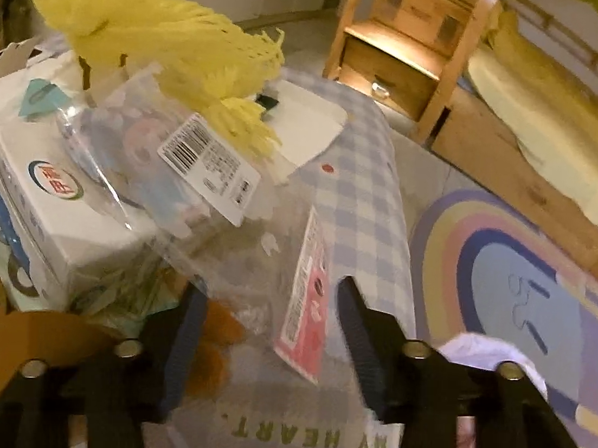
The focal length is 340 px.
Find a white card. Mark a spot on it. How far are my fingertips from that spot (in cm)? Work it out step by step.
Where the fingertips would meet: at (275, 295), depth ≈ 12.9 cm
White card: at (193, 150), depth ≈ 11.9 cm
Ahead = object depth - fingertip depth = 11.9 - 12.9 = -1.0 cm
Right of the fingertips ≈ -3.0 cm
Down from the fingertips ≈ -5.6 cm
Distance = √(ahead² + right² + down²) = √((-1.0)² + (-3.0)² + (-5.6)²) = 6.4 cm
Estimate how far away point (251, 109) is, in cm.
20.5
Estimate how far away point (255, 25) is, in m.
1.664
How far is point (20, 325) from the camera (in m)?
0.074
